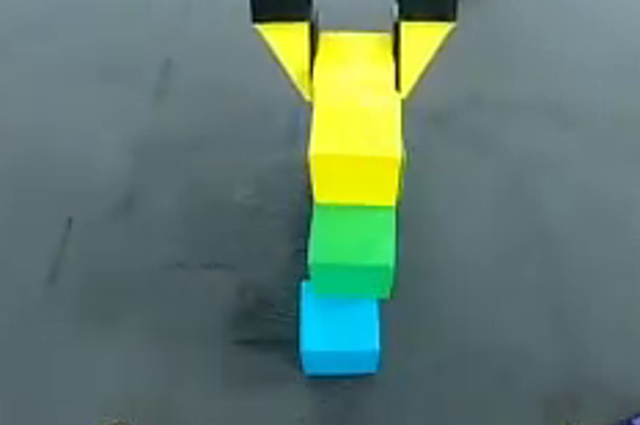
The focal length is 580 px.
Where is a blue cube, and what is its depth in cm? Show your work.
Location: (336, 327)
Edge pixels: (300, 327), (377, 327)
Apparent size = 377 - 300 = 77 px
True size ≈ 2.9 cm
Depth = focal length × true size / apparent size = 580 × 2.9 / 77 = 21.8 cm
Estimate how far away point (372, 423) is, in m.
0.229
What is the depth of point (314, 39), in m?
0.210
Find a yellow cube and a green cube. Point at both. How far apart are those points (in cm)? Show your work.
Yellow cube: at (355, 127), depth ≈ 19.4 cm
Green cube: at (350, 237), depth ≈ 20.5 cm
Difference across the image ≈ 3.7 cm
Depth difference = 20.5 - 19.4 = 1.1 cm
Straight-line distance = √(difference across the image² + depth difference²) = √(3.7² + 1.1²) = 3.9 cm
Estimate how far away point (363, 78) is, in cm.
20.7
